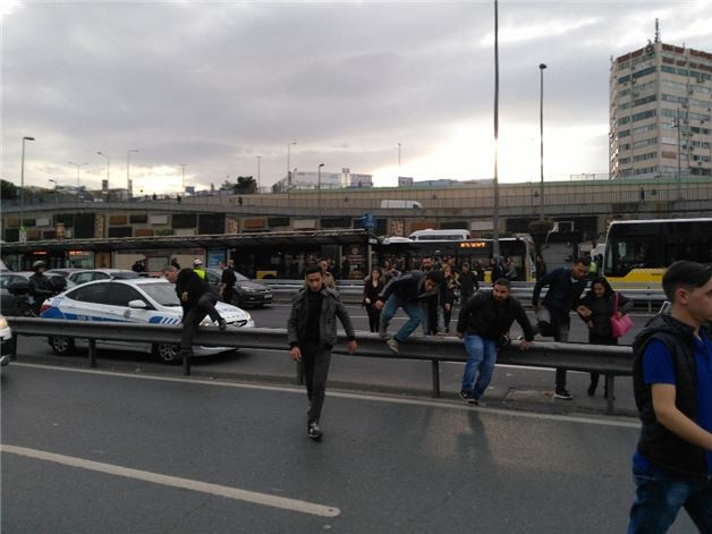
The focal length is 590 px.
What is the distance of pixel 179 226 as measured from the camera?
6270 cm

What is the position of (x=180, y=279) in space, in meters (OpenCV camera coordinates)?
(-2.67, 0.19, 8.96)

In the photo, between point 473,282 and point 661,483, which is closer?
point 661,483

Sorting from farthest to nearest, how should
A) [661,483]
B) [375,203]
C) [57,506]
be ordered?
[375,203] → [57,506] → [661,483]

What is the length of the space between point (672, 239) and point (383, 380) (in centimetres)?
1575

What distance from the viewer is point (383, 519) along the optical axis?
3.86 meters

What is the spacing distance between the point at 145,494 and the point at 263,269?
2339 cm

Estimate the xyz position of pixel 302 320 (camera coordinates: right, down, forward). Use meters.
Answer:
(-0.52, 0.52, 5.71)

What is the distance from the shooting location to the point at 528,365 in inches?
276

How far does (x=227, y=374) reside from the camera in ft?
28.4

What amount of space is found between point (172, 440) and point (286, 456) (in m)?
1.21

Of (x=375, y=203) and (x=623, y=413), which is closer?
(x=623, y=413)

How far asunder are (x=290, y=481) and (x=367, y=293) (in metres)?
8.37

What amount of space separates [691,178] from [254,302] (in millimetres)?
74437

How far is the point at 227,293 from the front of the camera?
56.4 feet

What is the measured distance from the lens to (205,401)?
7080mm

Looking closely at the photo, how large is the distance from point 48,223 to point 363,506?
240 feet

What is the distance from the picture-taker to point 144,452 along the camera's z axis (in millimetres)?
5209

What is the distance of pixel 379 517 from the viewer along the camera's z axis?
390 centimetres

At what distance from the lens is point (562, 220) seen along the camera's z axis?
53170mm

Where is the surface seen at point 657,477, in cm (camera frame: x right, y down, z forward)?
(127, 89, 248)

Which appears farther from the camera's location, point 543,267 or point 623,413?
point 543,267

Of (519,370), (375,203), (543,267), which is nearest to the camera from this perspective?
(519,370)
